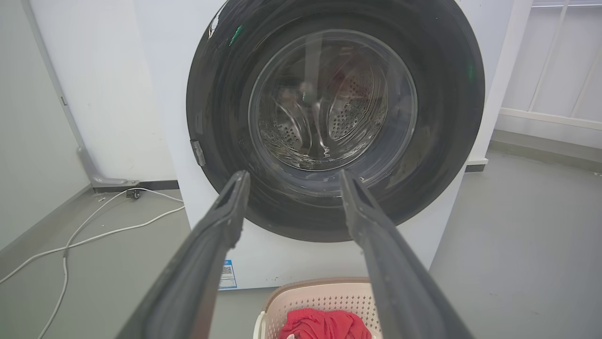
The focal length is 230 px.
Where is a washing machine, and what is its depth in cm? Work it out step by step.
Pixel: (312, 87)
Edges: (169, 145), (475, 138)
Size in the image = √((475 - 169)² + (145 - 138)²) = 306 px
Actual size ≈ 54.8 cm
Distance = focal length · actual size / size in the image = 230 · 54.8 / 306 = 41.2 cm
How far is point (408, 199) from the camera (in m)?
0.452
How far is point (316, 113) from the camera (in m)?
0.467
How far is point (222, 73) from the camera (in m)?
0.356
